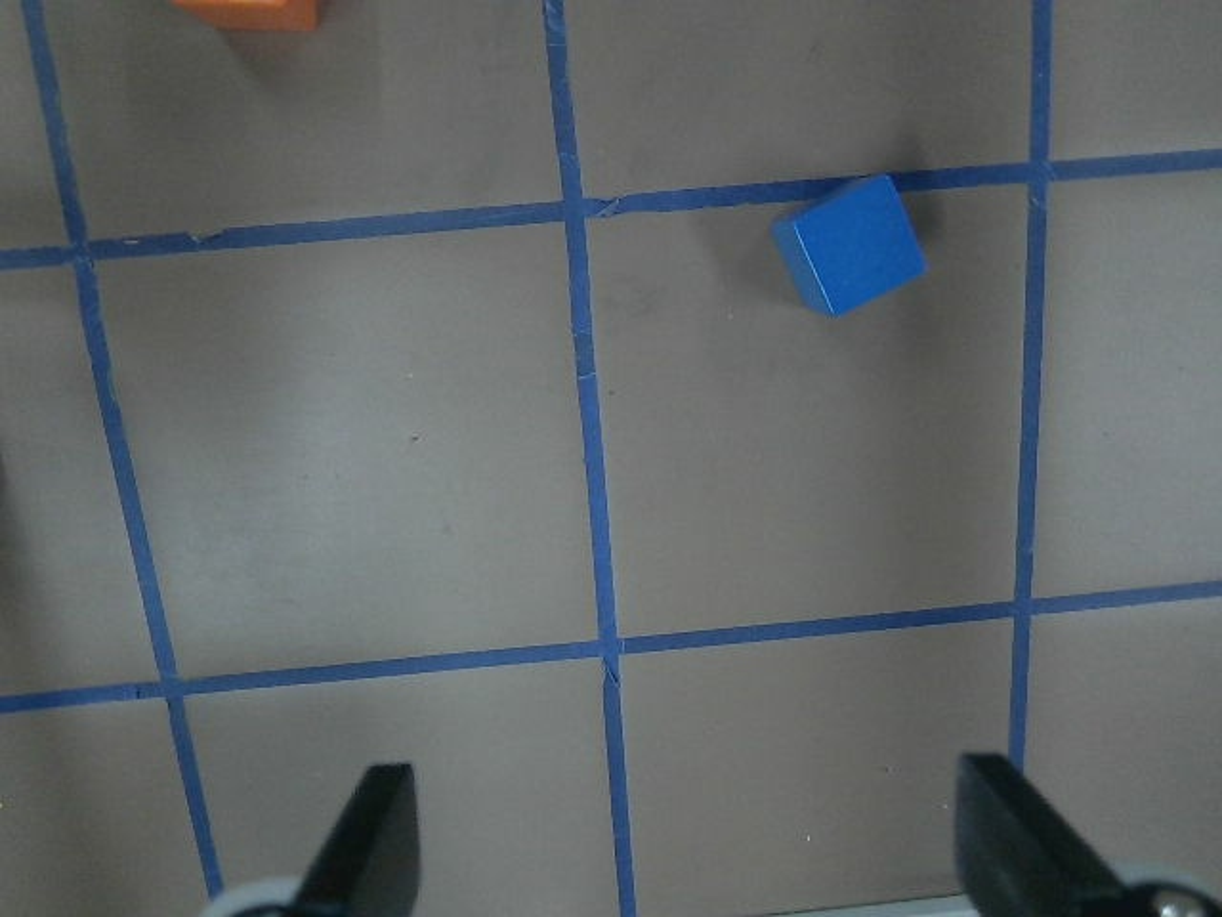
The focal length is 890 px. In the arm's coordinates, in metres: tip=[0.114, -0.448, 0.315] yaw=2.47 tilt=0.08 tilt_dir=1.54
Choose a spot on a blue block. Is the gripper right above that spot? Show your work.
Blue block: at (850, 249)
Where the gripper would land: (612, 468)
Offset right in the image ≈ 0.110 m
Offset up in the image ≈ 0.108 m
Image right, in the arm's axes = (cos(yaw), sin(yaw)) = (cos(2.47), sin(2.47)) = (-0.783, 0.622)
Image up, in the arm's axes = (-sin(yaw), cos(yaw)) = (-0.622, -0.783)
Move = offset right × image right + offset up × image up = 0.110 × (-0.783, 0.622) + 0.108 × (-0.622, -0.783) = (-0.153, -0.016) m
Goal = tip + move = (0.114, -0.448) + (-0.153, -0.016) = (-0.039, -0.464) m
Distance to move = √((-0.153)² + (-0.016)²) = 0.154 m
Lined up (within 0.02 m)? 0.154 ≥ 0.02, so no
